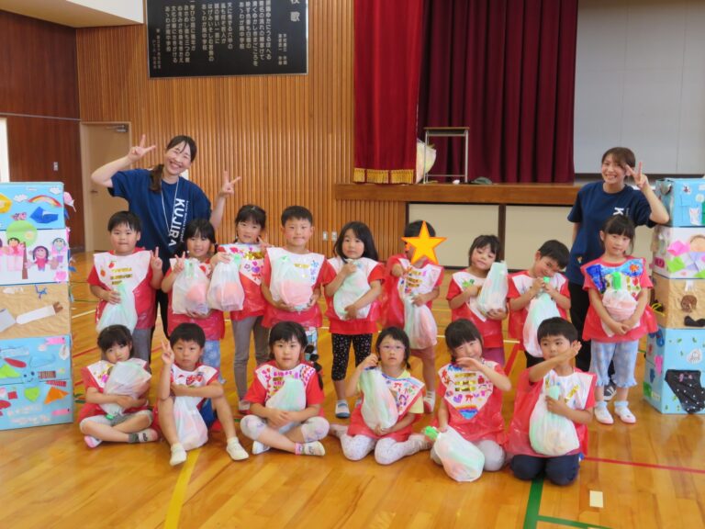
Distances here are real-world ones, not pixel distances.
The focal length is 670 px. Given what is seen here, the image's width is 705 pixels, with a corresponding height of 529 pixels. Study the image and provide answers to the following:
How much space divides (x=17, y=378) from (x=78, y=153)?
7.19 metres

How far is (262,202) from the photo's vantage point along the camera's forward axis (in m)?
9.29

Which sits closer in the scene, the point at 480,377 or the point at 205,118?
the point at 480,377

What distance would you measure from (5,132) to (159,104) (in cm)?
201

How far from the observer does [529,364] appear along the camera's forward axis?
3492 mm

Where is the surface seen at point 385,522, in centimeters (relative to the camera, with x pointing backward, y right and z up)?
(-254, 12, -98)

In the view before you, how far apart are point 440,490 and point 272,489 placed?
703 millimetres

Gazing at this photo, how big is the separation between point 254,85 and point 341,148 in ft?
4.82

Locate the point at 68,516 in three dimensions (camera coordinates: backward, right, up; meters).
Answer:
(-2.57, -1.10, -0.97)

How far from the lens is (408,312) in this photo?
3.54 metres

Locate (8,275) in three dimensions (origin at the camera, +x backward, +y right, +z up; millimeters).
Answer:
(-3410, -1759, -59)

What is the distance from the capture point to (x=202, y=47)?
30.0 ft

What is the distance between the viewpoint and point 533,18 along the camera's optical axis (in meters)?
8.54

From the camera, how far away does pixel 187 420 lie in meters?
3.18

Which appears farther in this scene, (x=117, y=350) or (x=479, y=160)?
(x=479, y=160)

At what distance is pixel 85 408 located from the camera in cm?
333

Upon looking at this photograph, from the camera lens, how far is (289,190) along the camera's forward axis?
9.19m

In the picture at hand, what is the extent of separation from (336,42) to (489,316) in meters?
6.15

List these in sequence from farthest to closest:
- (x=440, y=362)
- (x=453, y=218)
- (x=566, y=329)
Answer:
(x=453, y=218), (x=440, y=362), (x=566, y=329)

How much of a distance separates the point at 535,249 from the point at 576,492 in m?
5.57

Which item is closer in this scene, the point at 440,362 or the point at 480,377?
the point at 480,377

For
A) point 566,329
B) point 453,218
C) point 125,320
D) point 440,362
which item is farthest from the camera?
point 453,218

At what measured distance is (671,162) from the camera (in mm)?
8797
